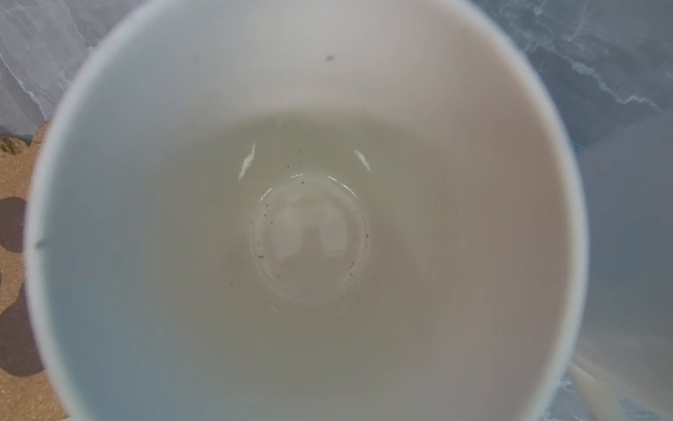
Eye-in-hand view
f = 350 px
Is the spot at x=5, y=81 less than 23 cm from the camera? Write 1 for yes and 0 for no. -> 1
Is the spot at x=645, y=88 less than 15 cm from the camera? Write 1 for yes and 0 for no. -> 0
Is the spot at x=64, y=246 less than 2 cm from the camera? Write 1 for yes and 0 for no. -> 0
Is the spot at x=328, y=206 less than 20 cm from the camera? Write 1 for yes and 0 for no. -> 1
